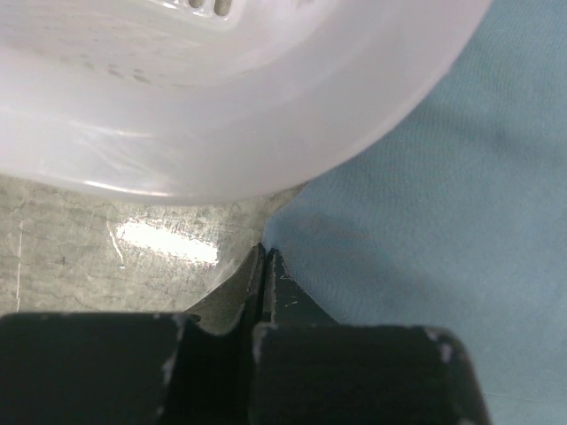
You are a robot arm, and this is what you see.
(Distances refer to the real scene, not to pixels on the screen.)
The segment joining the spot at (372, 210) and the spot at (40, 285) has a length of 15.2 cm.
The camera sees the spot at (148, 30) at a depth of 13.0 cm.
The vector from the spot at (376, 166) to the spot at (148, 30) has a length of 10.5 cm.
